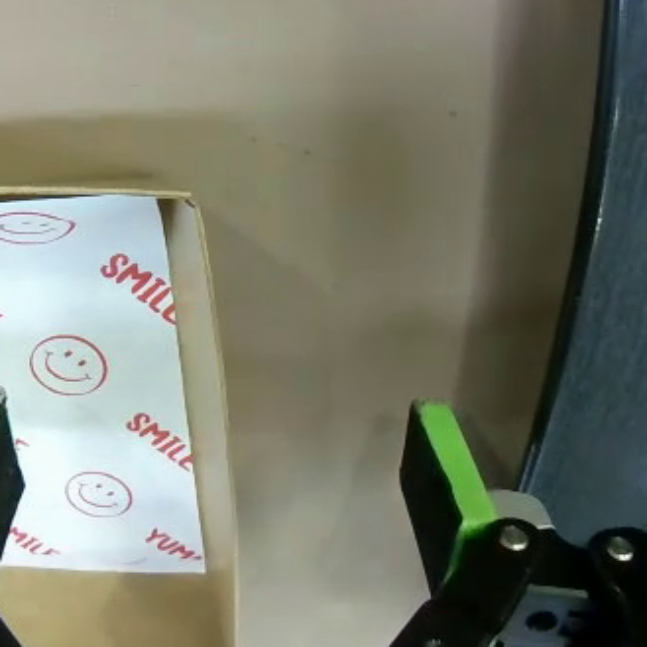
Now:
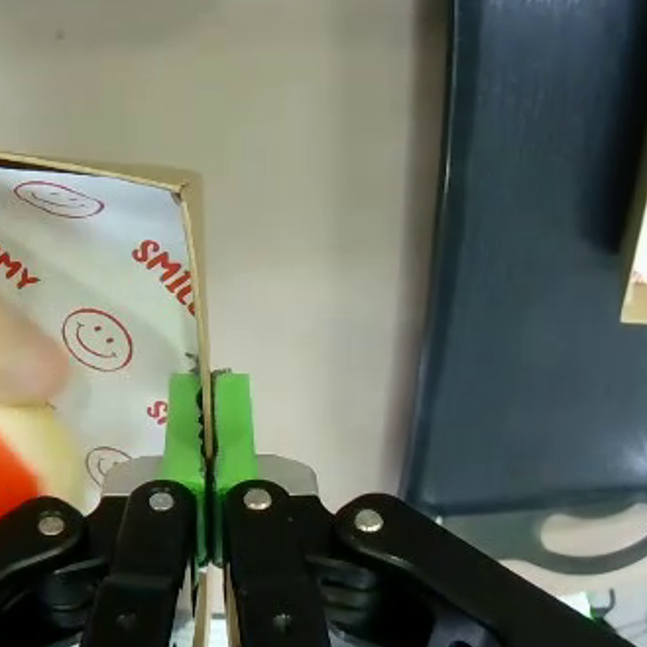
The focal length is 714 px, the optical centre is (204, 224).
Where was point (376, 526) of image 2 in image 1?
on the gripper
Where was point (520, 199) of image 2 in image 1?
out of view
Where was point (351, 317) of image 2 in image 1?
[390, 76]
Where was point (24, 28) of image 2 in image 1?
out of view
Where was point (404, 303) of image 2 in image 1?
[516, 38]
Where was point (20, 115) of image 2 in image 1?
out of view
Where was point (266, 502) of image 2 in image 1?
on the gripper
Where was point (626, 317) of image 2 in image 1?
out of view
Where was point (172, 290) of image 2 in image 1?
moved
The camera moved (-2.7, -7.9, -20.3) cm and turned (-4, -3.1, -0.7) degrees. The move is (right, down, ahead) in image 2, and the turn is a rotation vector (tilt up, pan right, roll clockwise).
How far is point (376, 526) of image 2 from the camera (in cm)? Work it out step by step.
Match in image 1: it moves with the camera, so can't triangulate
Depth by eye ≈ 9.4 cm
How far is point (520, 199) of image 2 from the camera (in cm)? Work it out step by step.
Match in image 1: out of view, so can't triangulate
Depth by eye ≈ 28.4 cm
